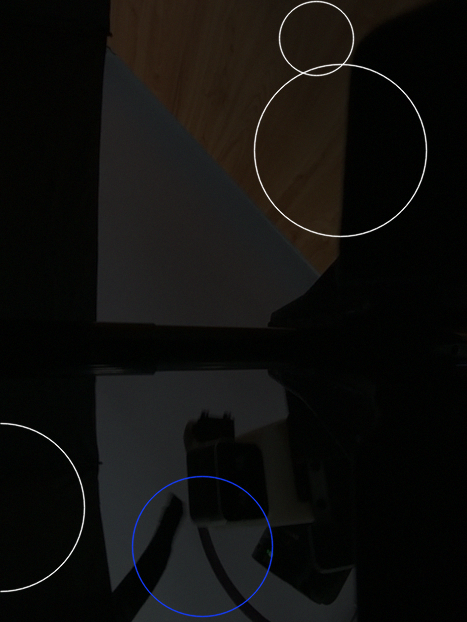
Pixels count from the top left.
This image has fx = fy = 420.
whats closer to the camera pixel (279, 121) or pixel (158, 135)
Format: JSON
{"result": "pixel (279, 121)"}

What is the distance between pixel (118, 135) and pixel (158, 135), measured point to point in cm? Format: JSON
{"result_cm": 7.1}

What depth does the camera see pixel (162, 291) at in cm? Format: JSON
{"result_cm": 68.5}

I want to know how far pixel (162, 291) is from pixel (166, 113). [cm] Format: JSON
{"result_cm": 32.1}

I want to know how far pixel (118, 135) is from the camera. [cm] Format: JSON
{"result_cm": 75.7}

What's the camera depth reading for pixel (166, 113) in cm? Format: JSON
{"result_cm": 75.8}

